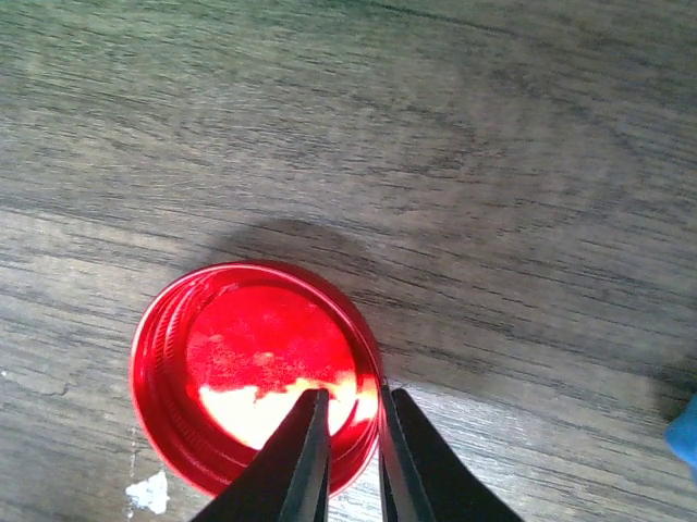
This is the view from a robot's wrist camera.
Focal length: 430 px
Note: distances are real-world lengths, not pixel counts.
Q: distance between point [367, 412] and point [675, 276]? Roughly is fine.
75 millimeters.
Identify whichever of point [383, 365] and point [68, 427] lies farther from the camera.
Point [68, 427].
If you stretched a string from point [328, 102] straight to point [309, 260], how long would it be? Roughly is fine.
38 millimeters.
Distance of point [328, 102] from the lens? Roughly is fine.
98 millimeters.
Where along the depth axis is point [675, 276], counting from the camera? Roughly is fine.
91 millimeters.
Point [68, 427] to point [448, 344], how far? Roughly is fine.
120 millimeters.
